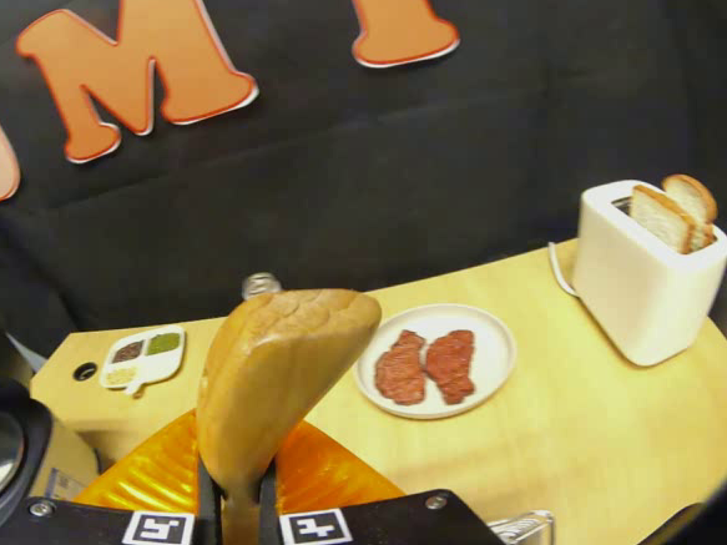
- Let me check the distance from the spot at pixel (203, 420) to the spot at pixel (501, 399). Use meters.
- 0.420 m or so.
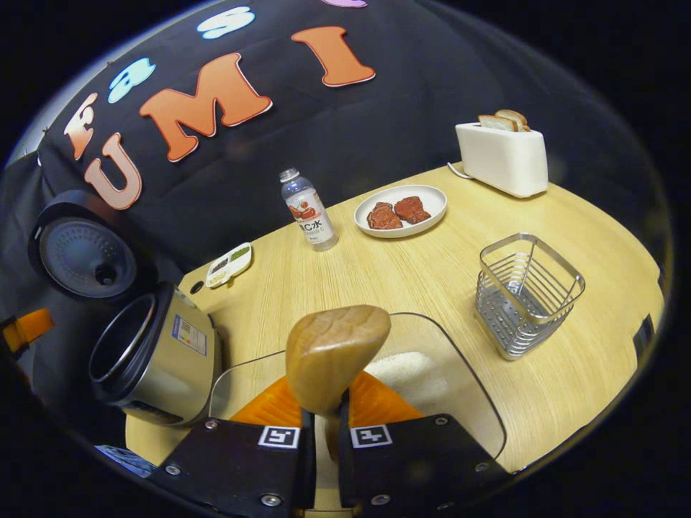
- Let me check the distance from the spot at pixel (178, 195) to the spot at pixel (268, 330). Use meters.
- 0.581 m or so.
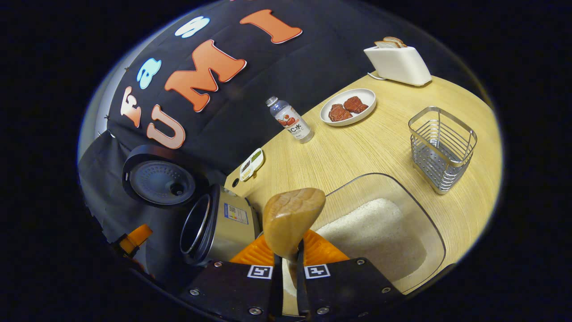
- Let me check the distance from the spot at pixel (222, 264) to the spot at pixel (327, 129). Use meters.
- 0.459 m or so.
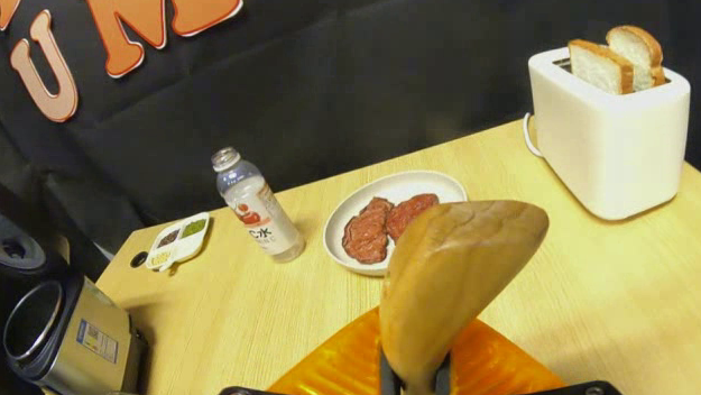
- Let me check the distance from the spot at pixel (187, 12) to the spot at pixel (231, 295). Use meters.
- 0.558 m or so.
